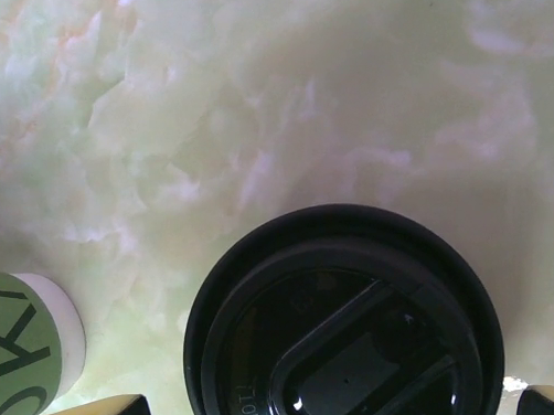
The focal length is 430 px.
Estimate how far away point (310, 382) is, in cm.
10.7
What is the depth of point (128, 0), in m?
0.17
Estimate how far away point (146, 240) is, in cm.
17.4
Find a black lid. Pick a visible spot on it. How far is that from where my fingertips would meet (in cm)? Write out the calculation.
Where the fingertips would meet: at (334, 410), depth ≈ 9.3 cm
Black lid: at (343, 346), depth ≈ 10.5 cm
Ahead = object depth − fingertip depth = 10.5 − 9.3 = 1.2 cm
Right of the fingertips ≈ 0.2 cm
Down from the fingertips ≈ -1.1 cm
Straight-line distance = √(ahead² + right² + down²) = √(1.2² + 0.2² + (-1.1)²) = 1.6 cm
